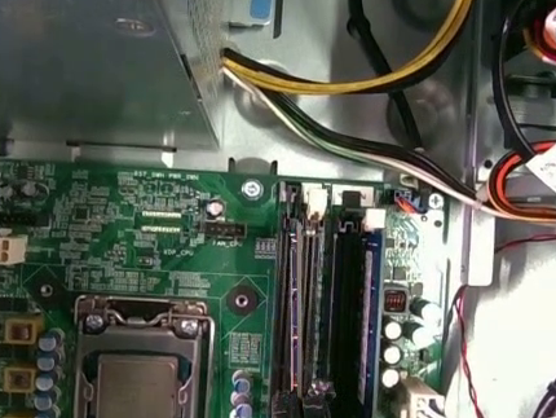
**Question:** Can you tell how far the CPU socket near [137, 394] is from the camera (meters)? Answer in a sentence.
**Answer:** The distance from the camera to the CPU socket near [137, 394] is 0.191 m.

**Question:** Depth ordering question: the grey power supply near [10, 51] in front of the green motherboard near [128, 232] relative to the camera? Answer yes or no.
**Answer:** Yes.

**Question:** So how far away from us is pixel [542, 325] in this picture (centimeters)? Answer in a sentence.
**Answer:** The z-distance from the camera to pixel [542, 325] is 22.3 cm.

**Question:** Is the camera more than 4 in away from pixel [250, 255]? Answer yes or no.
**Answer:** Yes.

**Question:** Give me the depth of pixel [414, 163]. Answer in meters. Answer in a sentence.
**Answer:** Seen from the camera, pixel [414, 163] lies at a depth of 0.200 m.

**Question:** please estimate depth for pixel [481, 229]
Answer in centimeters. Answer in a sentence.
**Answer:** The camera sees pixel [481, 229] at a depth of 21.2 cm.

